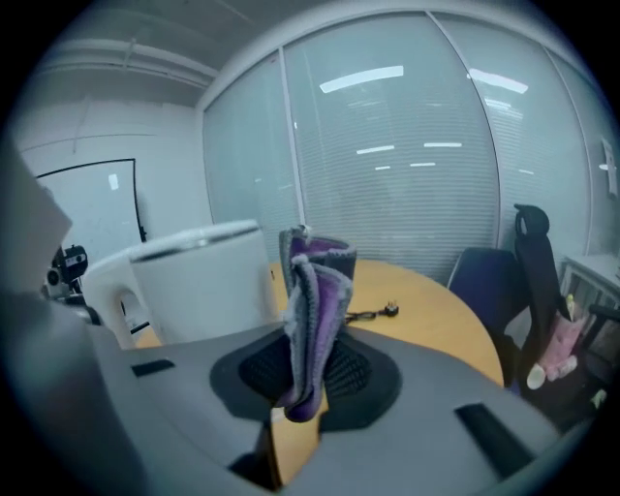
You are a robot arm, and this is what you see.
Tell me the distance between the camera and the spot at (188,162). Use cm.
110.0
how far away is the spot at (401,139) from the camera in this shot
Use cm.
52.7
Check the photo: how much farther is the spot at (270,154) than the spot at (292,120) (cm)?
13.1
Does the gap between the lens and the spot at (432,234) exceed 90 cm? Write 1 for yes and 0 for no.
0
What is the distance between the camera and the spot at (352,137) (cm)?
62.5
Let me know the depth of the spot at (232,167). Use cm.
102.7
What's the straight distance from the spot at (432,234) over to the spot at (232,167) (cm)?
142.7
